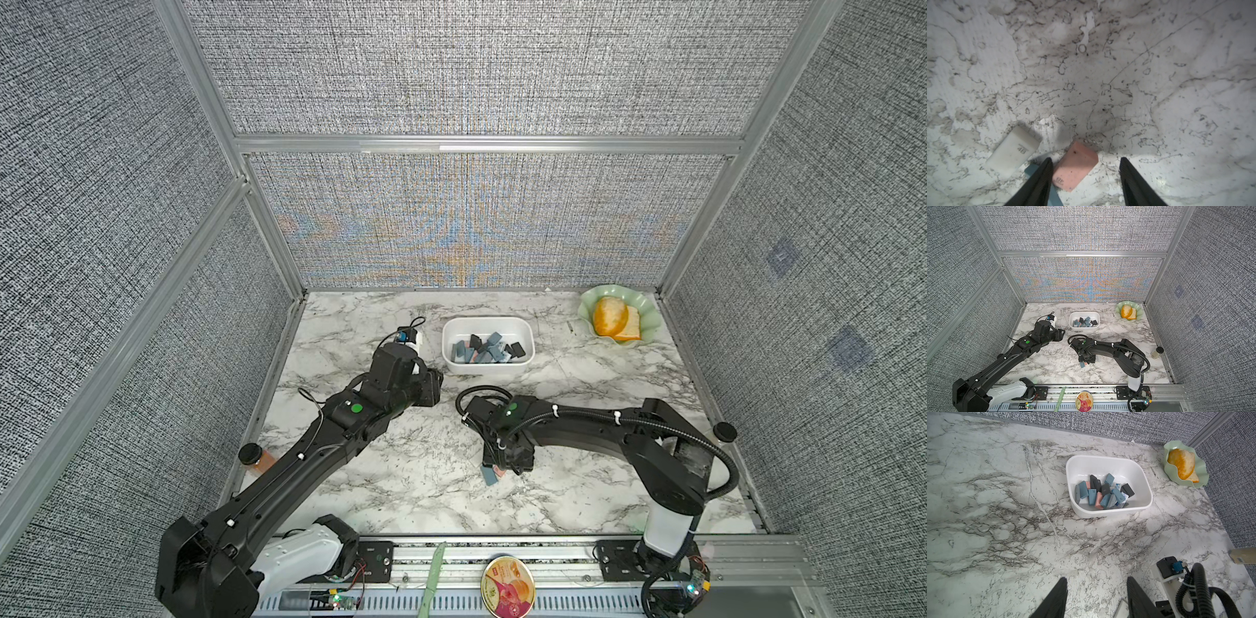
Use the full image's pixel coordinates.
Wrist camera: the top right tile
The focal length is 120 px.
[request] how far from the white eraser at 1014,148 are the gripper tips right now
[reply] 6.3 centimeters
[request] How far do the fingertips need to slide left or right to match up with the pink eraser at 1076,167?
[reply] 1.0 centimeters left
